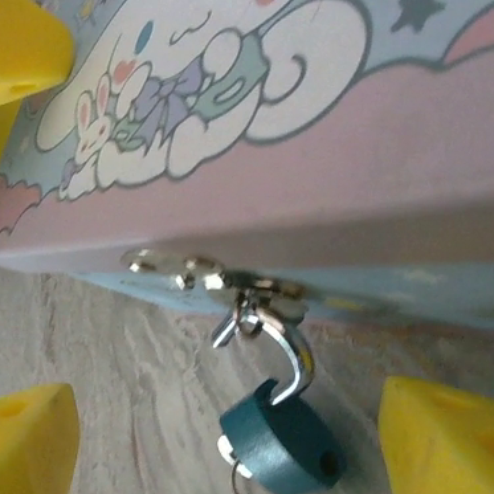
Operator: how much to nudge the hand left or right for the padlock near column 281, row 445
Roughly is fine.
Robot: 1 cm to the right
